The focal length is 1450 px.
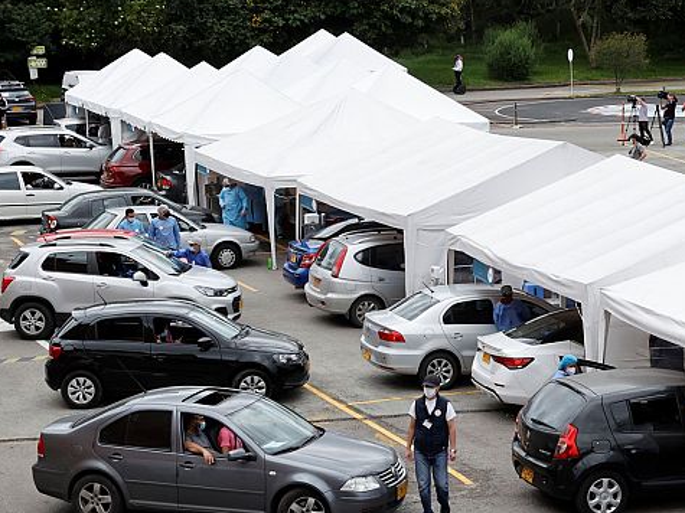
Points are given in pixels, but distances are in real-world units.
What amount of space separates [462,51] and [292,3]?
14816 millimetres

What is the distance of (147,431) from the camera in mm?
14535

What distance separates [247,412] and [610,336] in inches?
207

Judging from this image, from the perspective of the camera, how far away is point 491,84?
69685 millimetres

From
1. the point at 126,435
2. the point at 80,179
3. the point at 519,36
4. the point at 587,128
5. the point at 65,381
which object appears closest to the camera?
the point at 126,435

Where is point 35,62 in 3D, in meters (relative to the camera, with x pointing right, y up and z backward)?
(-14.02, 8.85, -66.58)

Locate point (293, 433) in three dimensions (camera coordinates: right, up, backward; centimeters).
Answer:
(-50, -179, -1472)

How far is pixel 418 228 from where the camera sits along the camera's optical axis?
23.4 m

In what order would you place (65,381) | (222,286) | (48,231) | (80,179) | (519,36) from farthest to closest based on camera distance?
(519,36) → (80,179) → (48,231) → (222,286) → (65,381)

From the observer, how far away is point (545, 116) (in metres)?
55.9

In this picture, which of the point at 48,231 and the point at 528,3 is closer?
the point at 48,231

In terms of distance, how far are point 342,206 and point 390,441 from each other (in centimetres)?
882

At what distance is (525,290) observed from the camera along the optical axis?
2238 cm

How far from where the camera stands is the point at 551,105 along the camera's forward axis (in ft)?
197

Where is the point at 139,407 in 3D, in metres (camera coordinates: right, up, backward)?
(-2.05, -1.52, -14.66)

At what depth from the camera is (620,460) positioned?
47.8ft

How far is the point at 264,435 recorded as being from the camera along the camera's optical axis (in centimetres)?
1446

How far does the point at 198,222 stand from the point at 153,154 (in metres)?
9.22

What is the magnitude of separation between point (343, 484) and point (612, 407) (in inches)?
114

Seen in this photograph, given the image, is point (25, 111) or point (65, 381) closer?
point (65, 381)

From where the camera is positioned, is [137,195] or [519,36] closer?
[137,195]

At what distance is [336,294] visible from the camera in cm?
2415

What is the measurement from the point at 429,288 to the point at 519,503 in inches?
245
